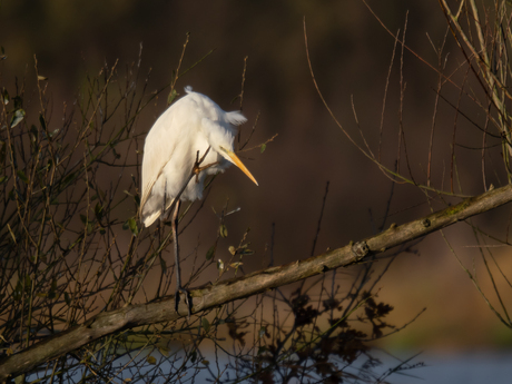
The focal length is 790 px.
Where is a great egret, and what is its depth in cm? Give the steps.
Pixel: (185, 158)
Edge pixels: (176, 309), (205, 96)
Apparent size = sqrt((205 - 176)^2 + (309 - 96)^2) = 215 px
True size ≈ 61.0 cm
Distance = focal length * true size / apparent size = 790 * 61.0 / 215 = 224.1 cm
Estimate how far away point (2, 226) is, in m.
1.925
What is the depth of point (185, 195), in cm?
225.6
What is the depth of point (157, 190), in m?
2.340
